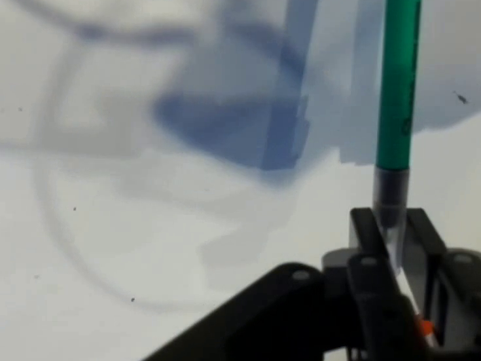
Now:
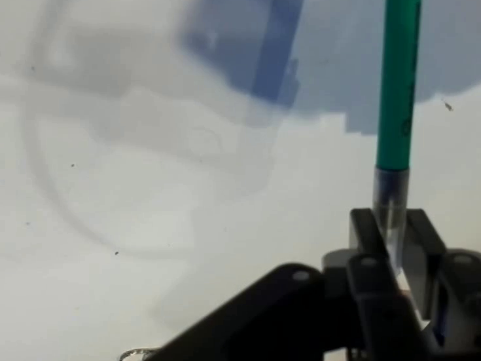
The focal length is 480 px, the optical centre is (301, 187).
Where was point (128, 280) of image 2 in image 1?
[148, 328]
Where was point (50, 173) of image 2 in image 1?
[51, 221]
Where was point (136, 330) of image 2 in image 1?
out of view
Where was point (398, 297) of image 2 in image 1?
on the gripper
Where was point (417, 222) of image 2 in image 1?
on the gripper
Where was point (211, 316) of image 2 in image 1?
on the gripper
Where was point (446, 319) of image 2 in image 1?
on the gripper
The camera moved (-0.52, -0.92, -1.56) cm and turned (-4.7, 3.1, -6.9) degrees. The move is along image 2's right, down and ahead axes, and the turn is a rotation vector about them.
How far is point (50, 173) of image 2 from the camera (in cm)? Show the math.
In image 1: (51, 221)
Lens distortion: small
Corrected for the turn = (51, 221) rotated by (4.7, -3.1, 6.9) degrees = (17, 149)
Parallax in x = 17 - 50 = -33 px
Pixels from centre = 17 - 301 = -284 px
Depth = (focal length * move right - pixels from centre * move ahead) / parallax = (480 * (-0.52) - (-284) * (-1.56)) / (-33) = (-249.6 - 443.04) / (-33) = -692.64 / (-33) = 21.0 cm
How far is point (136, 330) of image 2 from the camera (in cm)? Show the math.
In image 1: out of view, so can't triangulate
Estimated depth ~ 32.2 cm
